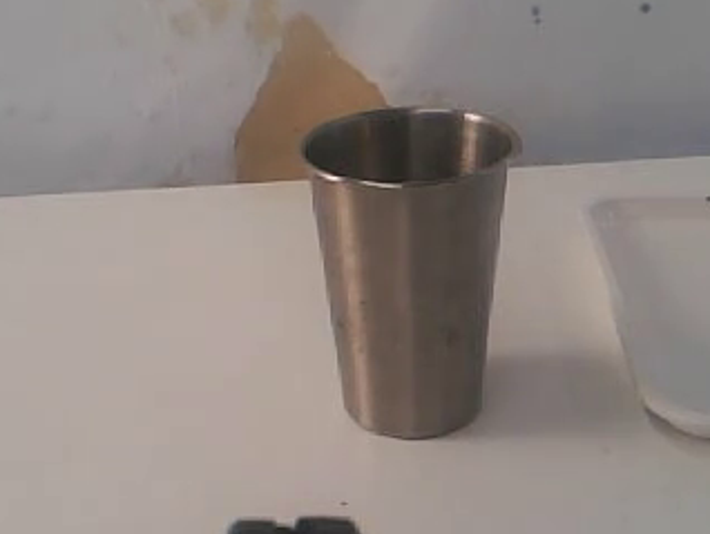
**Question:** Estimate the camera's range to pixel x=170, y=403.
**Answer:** 20 inches

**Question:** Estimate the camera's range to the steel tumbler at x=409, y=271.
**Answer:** 17 inches

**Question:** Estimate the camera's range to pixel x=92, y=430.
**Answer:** 19 inches

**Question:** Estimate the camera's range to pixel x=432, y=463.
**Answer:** 18 inches

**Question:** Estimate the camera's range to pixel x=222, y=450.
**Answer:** 18 inches

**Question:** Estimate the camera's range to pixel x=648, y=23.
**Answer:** 30 inches

